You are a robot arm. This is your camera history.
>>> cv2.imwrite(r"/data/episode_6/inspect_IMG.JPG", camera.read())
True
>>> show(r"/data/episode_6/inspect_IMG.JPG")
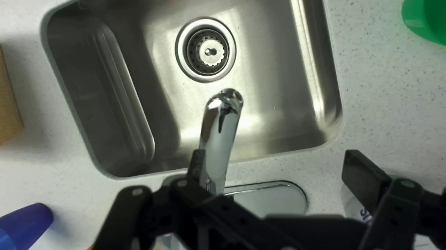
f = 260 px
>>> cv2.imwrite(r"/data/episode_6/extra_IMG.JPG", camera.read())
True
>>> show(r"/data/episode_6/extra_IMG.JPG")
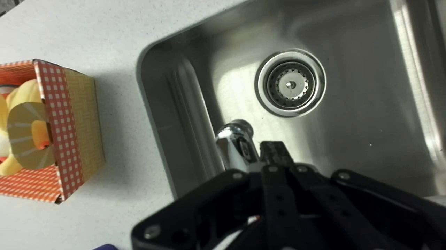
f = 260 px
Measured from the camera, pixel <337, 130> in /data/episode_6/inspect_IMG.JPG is 12.4 inches away.
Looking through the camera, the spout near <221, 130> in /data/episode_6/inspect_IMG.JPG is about 7.2 inches away.
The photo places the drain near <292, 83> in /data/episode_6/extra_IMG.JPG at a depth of 18.2 inches.
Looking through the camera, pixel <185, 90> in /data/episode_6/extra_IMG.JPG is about 19.0 inches away.
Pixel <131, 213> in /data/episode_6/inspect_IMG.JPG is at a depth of 3.7 inches.
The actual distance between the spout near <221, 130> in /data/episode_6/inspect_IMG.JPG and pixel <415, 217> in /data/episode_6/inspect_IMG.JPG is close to 4.8 inches.
